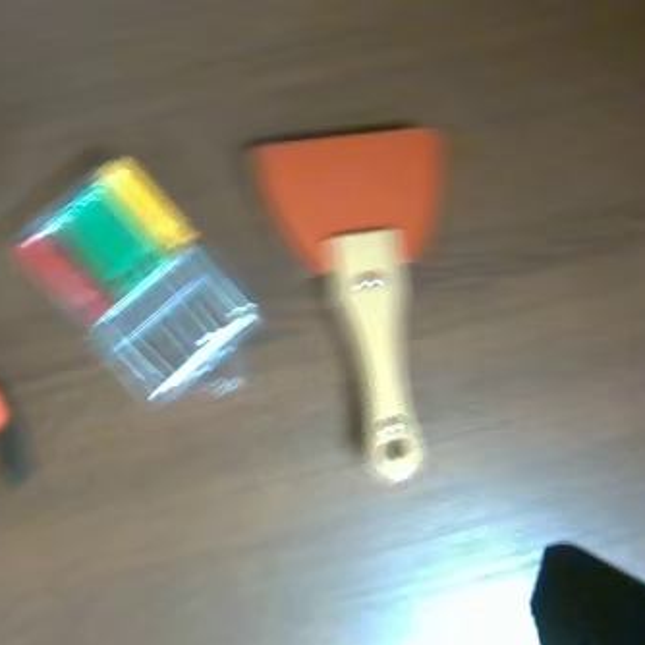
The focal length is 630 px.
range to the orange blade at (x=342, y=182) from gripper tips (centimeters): 27.1
